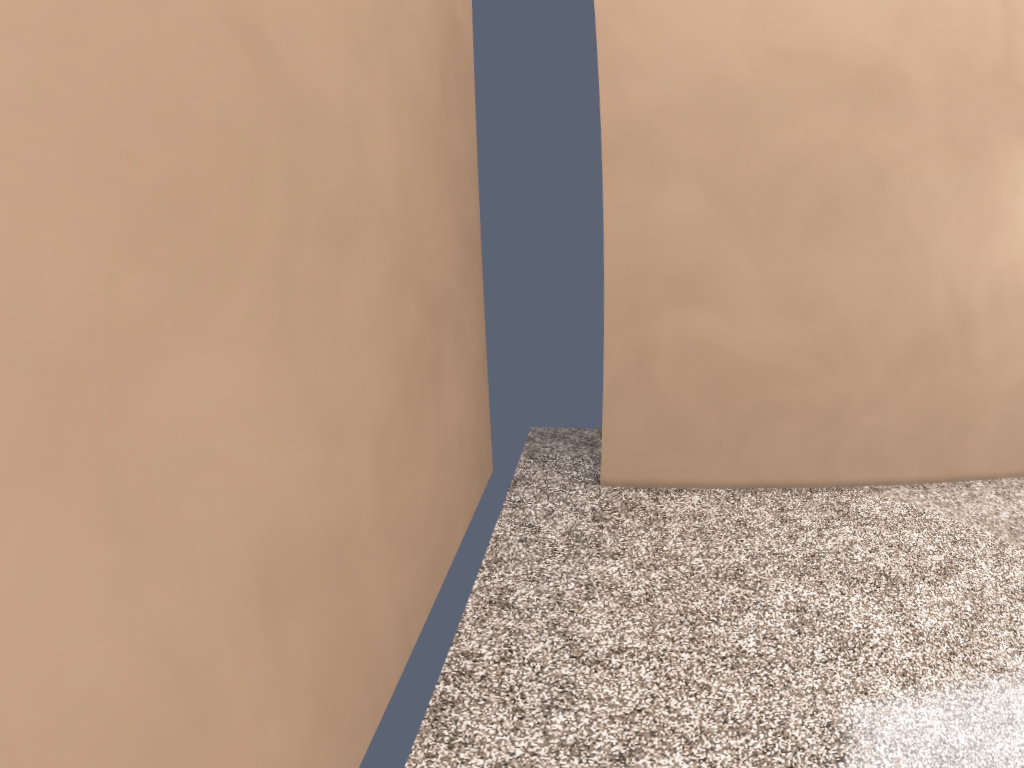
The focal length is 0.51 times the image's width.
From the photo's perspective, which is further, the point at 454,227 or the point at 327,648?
the point at 454,227

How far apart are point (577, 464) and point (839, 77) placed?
5.152 feet

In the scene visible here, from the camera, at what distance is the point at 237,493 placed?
0.516m

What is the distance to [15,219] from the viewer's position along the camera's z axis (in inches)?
9.35

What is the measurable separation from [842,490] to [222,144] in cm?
190.2

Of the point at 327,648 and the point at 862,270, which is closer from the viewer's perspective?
the point at 327,648

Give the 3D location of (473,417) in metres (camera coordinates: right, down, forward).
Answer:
(-0.115, 0.100, 1.561)

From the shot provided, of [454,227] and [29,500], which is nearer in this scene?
[29,500]

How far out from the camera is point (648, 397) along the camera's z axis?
5.193ft

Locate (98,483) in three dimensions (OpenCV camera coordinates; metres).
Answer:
(-0.335, 0.080, 0.329)

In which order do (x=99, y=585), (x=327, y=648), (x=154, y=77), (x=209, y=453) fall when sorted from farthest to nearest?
(x=327, y=648), (x=209, y=453), (x=154, y=77), (x=99, y=585)

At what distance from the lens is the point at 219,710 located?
17.21 inches

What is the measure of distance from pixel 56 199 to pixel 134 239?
0.298ft

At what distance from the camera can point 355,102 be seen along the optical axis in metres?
0.735

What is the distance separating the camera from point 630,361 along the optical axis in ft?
5.109

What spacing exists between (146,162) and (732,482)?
5.669 feet

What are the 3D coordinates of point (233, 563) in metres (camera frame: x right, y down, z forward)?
(-0.306, 0.197, 0.500)

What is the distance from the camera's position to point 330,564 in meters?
0.717

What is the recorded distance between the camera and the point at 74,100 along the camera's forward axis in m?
0.265

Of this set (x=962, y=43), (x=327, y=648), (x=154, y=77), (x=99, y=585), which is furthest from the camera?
(x=962, y=43)

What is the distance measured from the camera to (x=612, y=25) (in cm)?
124.3

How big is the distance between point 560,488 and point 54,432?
5.052 feet

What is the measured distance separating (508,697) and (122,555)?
0.805 metres
